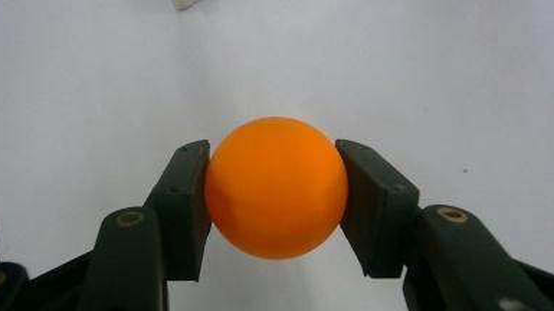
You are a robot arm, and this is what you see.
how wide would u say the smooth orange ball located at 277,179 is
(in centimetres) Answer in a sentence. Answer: The physical width of the smooth orange ball located at 277,179 comes out to 4.3 centimetres.
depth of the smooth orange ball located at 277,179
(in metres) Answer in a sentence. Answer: Looking through the camera, the smooth orange ball located at 277,179 is about 0.088 metres away.
